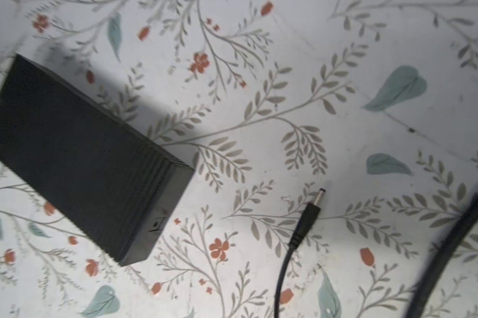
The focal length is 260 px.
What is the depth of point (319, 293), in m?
0.151
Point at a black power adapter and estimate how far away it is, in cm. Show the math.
Position in the image: (115, 183)
Edge pixels: (50, 202), (111, 114)
Span in the image = sqrt((111 - 50)**2 + (202 - 114)**2) = 107 px
Physical span ~ 6.6 cm
Depth = focal length * physical span / span in the image = 260 * 6.6 / 107 = 16.0 cm
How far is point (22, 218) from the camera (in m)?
0.205
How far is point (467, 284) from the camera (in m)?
0.133
